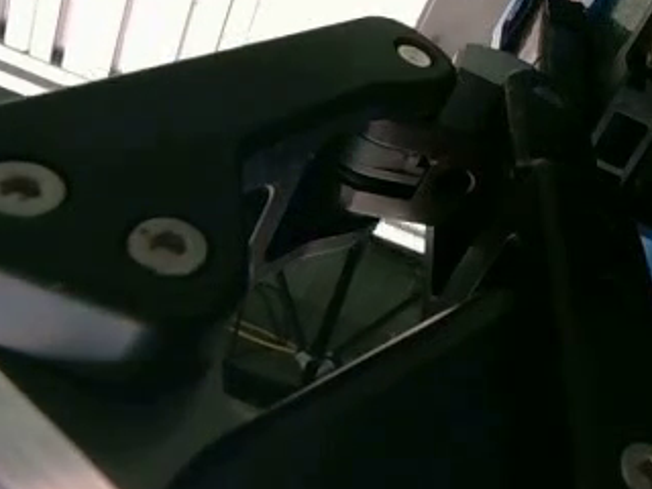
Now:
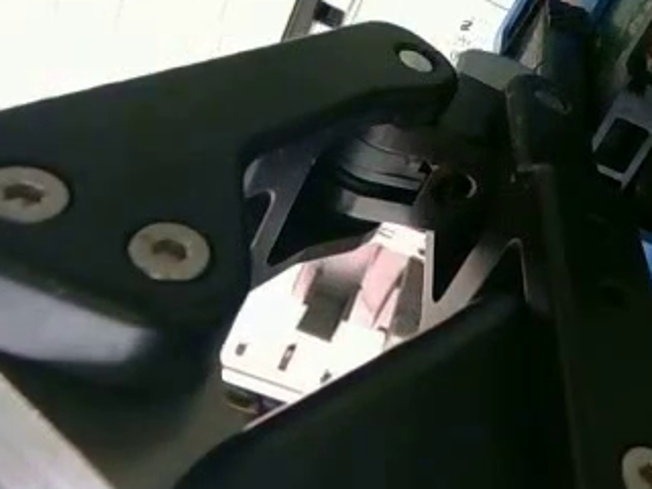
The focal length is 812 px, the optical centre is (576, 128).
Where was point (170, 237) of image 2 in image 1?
on the gripper
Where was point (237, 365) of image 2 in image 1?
hidden
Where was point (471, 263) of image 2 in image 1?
on the gripper
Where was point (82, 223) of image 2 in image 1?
on the gripper
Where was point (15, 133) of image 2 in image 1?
on the gripper
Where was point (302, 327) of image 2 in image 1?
hidden
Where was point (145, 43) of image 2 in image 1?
out of view
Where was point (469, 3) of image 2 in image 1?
out of view
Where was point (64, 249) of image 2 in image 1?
on the gripper
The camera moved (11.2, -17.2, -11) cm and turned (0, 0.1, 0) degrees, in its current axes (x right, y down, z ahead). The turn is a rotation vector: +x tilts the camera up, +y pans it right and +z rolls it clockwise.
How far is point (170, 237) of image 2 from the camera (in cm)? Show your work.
Match in image 1: it moves with the camera, so can't triangulate
Depth by eye ≈ 6.9 cm
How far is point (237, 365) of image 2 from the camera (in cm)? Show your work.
Match in image 1: hidden, so can't triangulate
Depth by eye ≈ 73.6 cm
